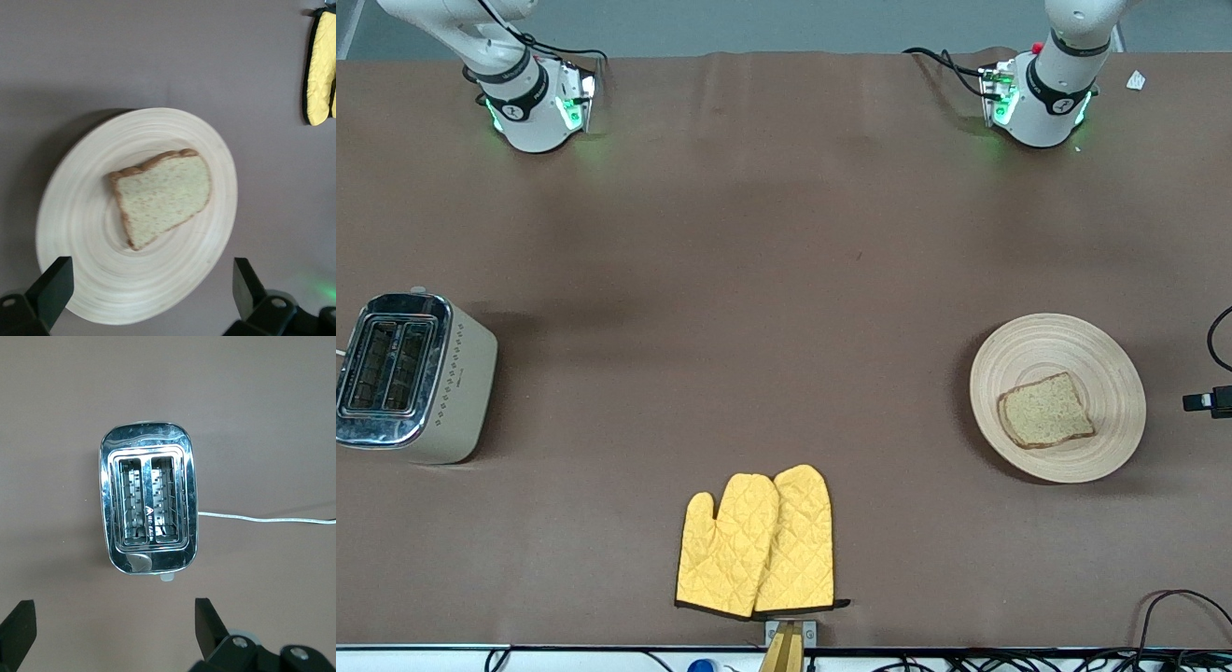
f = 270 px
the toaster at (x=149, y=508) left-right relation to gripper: Right.
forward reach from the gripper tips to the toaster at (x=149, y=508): 11.1 inches.
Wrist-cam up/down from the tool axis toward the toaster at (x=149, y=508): Up.
